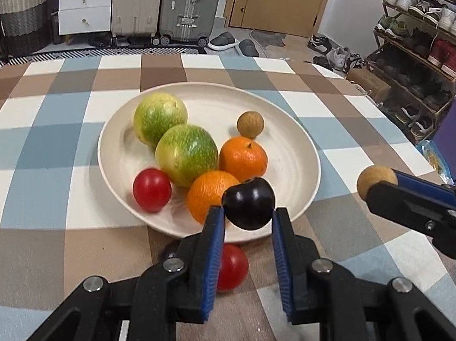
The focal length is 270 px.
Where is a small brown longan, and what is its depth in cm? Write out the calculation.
Position in the image: (250, 124)
Opposite edges: (240, 115), (259, 134)
Size in pixels = sqrt((259 - 240)^2 + (134 - 115)^2) = 27 px
Actual size: about 3.3 cm
Depth = focal length * actual size / size in pixels = 270 * 3.3 / 27 = 33.0 cm
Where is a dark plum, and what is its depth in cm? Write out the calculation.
Position in the image: (249, 203)
Opposite edges: (241, 183), (259, 229)
Size in pixels = sqrt((259 - 241)^2 + (229 - 183)^2) = 49 px
Actual size: about 2.6 cm
Depth = focal length * actual size / size in pixels = 270 * 2.6 / 49 = 14.3 cm
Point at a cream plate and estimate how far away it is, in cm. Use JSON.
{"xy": [294, 152], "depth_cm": 32.2}
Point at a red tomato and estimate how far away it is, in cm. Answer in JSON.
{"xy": [152, 190], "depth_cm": 20.8}
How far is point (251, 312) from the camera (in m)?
0.181
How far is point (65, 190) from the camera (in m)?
0.219
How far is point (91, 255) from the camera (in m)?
0.182
